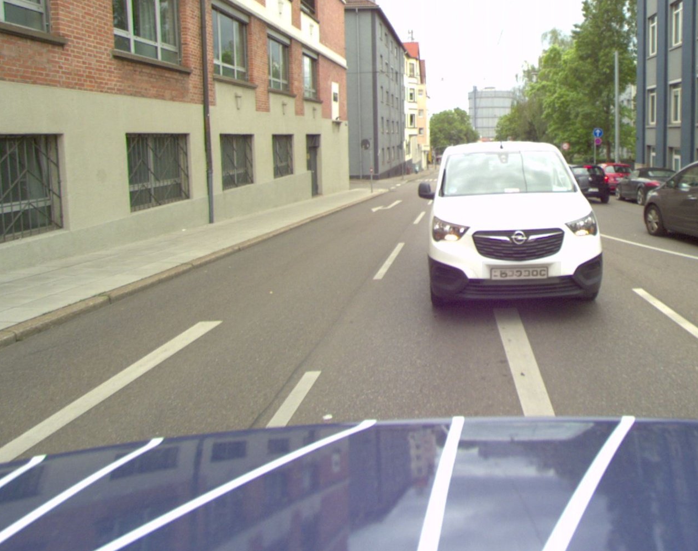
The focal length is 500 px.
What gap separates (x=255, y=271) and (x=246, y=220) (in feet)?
22.2

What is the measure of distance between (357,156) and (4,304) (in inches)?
1360

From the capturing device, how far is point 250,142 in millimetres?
16365

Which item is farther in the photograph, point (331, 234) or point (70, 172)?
point (331, 234)

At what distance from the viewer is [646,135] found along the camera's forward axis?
2429 centimetres

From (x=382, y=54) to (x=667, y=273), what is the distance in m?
37.9

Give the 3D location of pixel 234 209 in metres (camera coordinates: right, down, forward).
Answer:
(-3.07, -1.99, 15.32)

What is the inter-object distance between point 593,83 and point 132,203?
34.7 meters

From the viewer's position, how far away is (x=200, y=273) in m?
9.09

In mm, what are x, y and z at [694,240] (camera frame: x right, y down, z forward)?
(5891, -480, 7628)

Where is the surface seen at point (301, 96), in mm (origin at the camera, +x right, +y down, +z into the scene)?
(-1851, -7287, 20459)

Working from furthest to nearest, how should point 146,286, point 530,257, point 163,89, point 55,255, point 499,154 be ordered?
point 163,89 > point 55,255 > point 146,286 > point 499,154 > point 530,257

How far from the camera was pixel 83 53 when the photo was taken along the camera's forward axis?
9332mm

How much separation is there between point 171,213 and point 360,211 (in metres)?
7.59

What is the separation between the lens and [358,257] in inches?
373

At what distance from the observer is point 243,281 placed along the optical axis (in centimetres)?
836

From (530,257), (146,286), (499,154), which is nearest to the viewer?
(530,257)

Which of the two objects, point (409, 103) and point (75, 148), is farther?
point (409, 103)

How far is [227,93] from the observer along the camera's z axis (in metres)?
14.3

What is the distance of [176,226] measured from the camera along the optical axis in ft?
41.2

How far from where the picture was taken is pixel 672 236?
8.29 m

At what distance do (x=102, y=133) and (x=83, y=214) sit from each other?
1.52 m

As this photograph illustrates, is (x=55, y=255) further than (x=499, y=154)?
Yes
